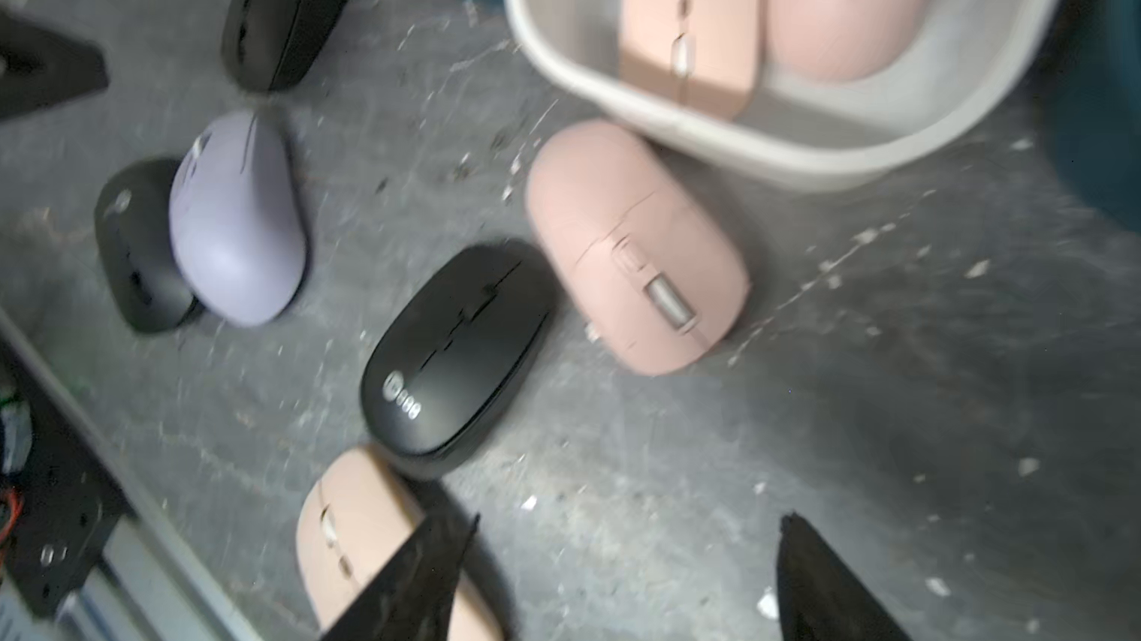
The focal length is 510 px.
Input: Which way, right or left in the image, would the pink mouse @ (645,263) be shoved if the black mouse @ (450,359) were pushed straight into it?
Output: right
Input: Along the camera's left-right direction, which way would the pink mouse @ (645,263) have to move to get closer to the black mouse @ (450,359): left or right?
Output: left
